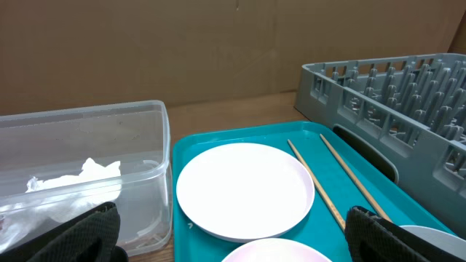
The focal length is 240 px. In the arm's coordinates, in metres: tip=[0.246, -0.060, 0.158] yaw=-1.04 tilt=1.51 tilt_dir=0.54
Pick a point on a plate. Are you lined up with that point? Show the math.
Plate: at (245, 185)
Going straight down, the gripper lands: below the image
Gap right in the image: about 0.018 m
Gap up in the image: about 0.196 m
Image right, in the arm's axes = (cos(yaw), sin(yaw)) = (cos(-1.04), sin(-1.04)) = (0.506, -0.862)
Image up, in the arm's axes = (-sin(yaw), cos(yaw)) = (0.862, 0.506)
Move = gap right * image right + gap up * image up = 0.018 * (0.506, -0.862) + 0.196 * (0.862, 0.506) = (0.178, 0.084) m
Target = tip + move = (0.246, -0.060) + (0.178, 0.084) = (0.424, 0.024) m
Length of the move = sqrt(0.178^2 + 0.084^2) = 0.197 m
Lined up (within 0.02 m)? 0.197 >= 0.02, so no
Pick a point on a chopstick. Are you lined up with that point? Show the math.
Chopstick: at (368, 196)
Going straight down, the gripper lands: below the image
Gap right in the image: about 0.185 m
Gap up in the image: about 0.173 m
Image right, in the arm's axes = (cos(yaw), sin(yaw)) = (cos(-1.04), sin(-1.04)) = (0.506, -0.862)
Image up, in the arm's axes = (-sin(yaw), cos(yaw)) = (0.862, 0.506)
Move = gap right * image right + gap up * image up = 0.185 * (0.506, -0.862) + 0.173 * (0.862, 0.506) = (0.243, -0.072) m
Target = tip + move = (0.246, -0.060) + (0.243, -0.072) = (0.489, -0.132) m
Length of the move = sqrt(0.243^2 + (-0.072)^2) = 0.253 m
Lined up (within 0.02 m)? 0.253 >= 0.02, so no
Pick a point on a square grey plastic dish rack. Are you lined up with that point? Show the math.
Square grey plastic dish rack: at (376, 102)
Going straight down, the gripper lands: below the image
Gap right in the image: about 0.221 m
Gap up in the image: about 0.275 m
Image right, in the arm's axes = (cos(yaw), sin(yaw)) = (cos(-1.04), sin(-1.04)) = (0.506, -0.862)
Image up, in the arm's axes = (-sin(yaw), cos(yaw)) = (0.862, 0.506)
Move = gap right * image right + gap up * image up = 0.221 * (0.506, -0.862) + 0.275 * (0.862, 0.506) = (0.349, -0.051) m
Target = tip + move = (0.246, -0.060) + (0.349, -0.051) = (0.595, -0.111) m
Length of the move = sqrt(0.349^2 + (-0.051)^2) = 0.353 m
Lined up (within 0.02 m)? 0.353 >= 0.02, so no
